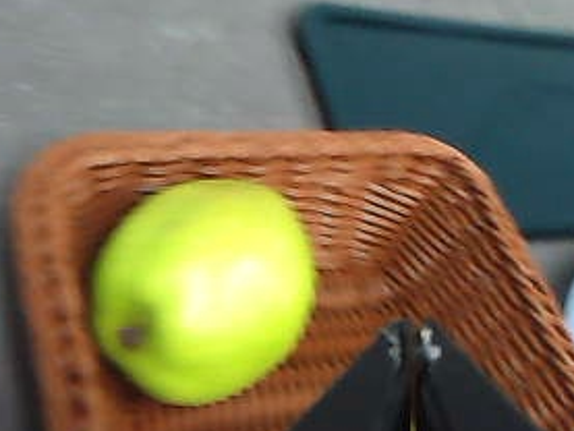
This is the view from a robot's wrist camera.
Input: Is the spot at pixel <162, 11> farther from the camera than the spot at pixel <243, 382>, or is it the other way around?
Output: the spot at pixel <162, 11>
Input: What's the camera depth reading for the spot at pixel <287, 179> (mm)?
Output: 380 mm
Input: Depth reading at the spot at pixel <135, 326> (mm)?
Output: 304 mm
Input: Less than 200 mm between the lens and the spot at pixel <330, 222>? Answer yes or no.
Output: no
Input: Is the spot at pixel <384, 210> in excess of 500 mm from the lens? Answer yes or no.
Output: no
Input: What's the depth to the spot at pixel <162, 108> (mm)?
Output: 451 mm
